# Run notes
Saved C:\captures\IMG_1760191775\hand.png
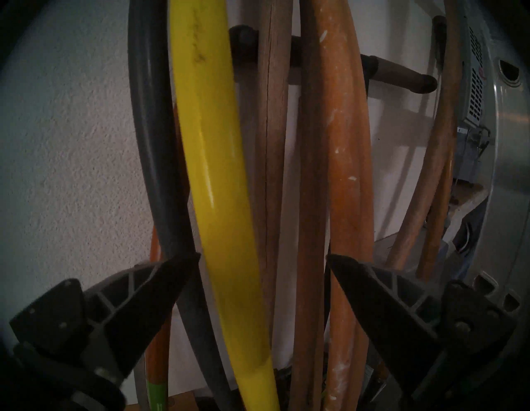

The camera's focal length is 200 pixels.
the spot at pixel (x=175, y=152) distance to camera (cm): 15
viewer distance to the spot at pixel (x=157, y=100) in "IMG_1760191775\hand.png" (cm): 13
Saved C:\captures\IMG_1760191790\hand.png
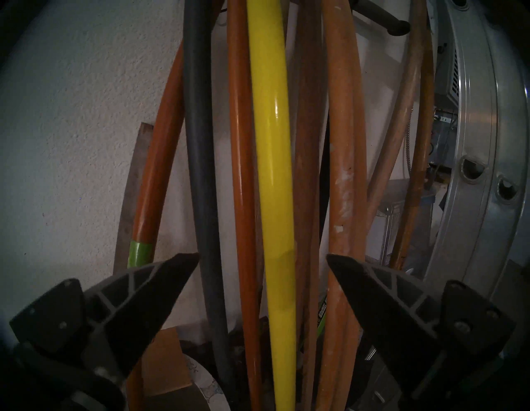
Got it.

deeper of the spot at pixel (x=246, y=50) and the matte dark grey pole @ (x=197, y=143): matte dark grey pole @ (x=197, y=143)
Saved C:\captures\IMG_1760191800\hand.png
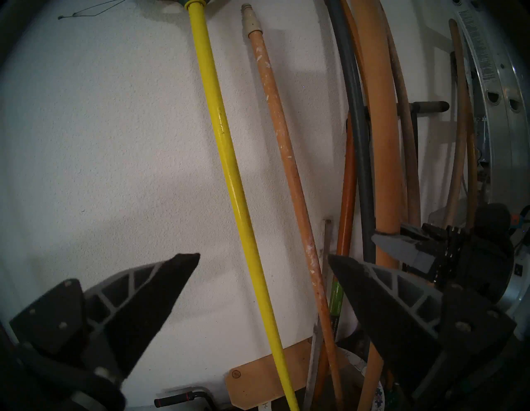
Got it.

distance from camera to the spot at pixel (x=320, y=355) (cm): 50
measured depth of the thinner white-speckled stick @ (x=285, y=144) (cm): 35
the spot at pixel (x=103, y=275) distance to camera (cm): 37
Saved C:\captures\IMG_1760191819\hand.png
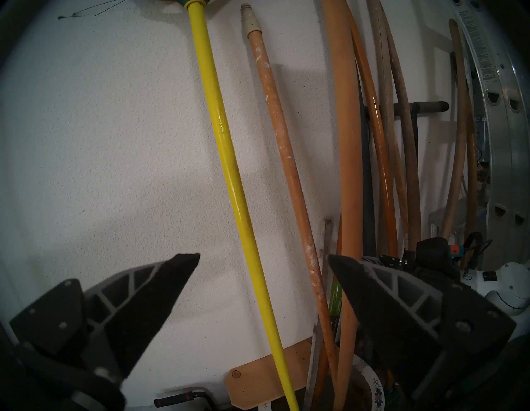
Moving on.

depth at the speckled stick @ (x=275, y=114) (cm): 34
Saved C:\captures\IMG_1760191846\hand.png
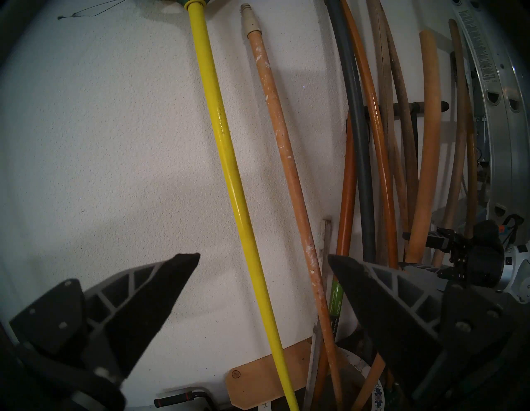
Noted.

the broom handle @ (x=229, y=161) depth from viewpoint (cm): 29
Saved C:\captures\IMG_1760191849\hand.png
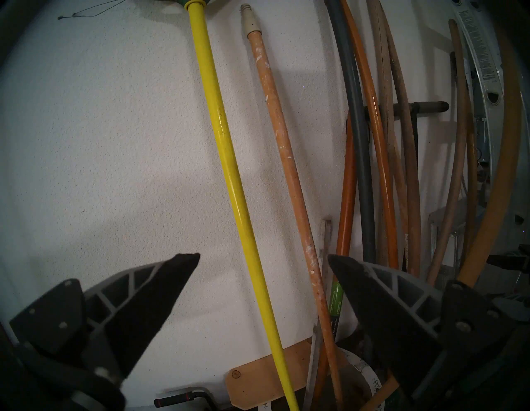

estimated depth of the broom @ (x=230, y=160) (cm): 29
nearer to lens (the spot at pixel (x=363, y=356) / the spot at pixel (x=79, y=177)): spot at pixel (x=79, y=177)
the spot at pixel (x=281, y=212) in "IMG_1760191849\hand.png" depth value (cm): 48
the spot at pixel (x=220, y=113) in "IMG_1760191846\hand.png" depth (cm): 28
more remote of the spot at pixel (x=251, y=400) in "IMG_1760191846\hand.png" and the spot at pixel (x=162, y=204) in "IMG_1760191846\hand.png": spot at pixel (x=251, y=400) in "IMG_1760191846\hand.png"
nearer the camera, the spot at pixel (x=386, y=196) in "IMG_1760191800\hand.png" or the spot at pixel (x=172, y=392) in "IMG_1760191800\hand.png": spot at pixel (x=386, y=196) in "IMG_1760191800\hand.png"
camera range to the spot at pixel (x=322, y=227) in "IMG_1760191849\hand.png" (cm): 51
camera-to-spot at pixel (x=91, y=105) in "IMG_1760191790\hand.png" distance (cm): 22
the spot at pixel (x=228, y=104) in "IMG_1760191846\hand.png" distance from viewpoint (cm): 37
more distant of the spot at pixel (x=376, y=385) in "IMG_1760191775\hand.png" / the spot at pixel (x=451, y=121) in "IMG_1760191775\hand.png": spot at pixel (x=376, y=385) in "IMG_1760191775\hand.png"
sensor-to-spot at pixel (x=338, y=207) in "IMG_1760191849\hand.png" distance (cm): 53
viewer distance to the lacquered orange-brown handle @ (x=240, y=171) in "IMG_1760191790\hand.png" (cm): 20
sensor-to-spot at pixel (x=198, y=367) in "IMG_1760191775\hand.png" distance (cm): 40
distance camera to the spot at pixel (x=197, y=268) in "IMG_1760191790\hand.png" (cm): 41
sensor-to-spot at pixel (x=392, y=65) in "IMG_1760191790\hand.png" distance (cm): 46
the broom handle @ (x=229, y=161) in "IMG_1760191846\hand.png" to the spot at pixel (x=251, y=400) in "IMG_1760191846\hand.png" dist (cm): 65
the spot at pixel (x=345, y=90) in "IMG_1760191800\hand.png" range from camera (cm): 45
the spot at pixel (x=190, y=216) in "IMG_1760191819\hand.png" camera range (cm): 41
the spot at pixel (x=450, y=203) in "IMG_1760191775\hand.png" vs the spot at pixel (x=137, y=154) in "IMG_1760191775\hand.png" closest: spot at pixel (x=137, y=154) in "IMG_1760191775\hand.png"
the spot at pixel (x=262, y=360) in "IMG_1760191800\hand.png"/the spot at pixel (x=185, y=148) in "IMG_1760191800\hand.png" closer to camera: spot at pixel (x=185, y=148) in "IMG_1760191800\hand.png"
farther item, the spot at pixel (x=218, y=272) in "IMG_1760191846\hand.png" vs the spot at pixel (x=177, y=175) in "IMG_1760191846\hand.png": spot at pixel (x=218, y=272) in "IMG_1760191846\hand.png"
